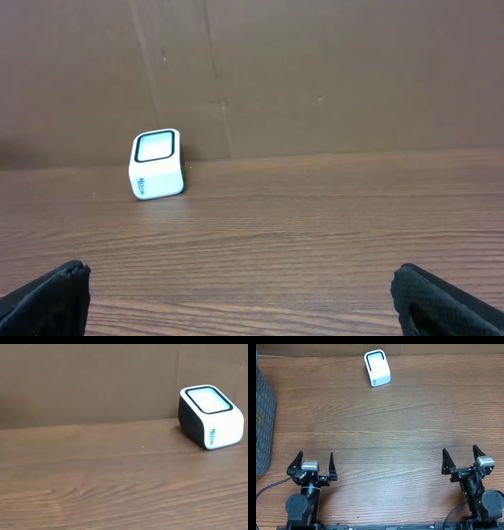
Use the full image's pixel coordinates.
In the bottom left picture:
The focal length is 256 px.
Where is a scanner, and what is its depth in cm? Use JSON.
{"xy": [211, 417], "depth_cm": 46.4}
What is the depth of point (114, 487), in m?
0.398
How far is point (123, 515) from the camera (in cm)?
34.6
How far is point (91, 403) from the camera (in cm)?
61.5
